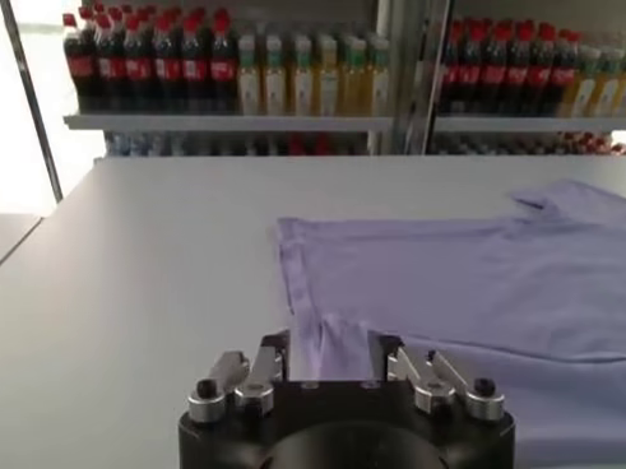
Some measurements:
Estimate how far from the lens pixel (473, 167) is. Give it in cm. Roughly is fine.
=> 69 centimetres.
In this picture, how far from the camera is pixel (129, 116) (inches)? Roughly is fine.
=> 43 inches.
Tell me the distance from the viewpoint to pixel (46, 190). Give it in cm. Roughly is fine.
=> 179 centimetres.
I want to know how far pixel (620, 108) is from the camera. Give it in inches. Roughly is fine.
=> 51 inches.
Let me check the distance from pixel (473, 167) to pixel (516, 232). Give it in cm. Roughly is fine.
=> 22 centimetres.
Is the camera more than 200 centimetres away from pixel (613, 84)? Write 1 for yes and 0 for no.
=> 0
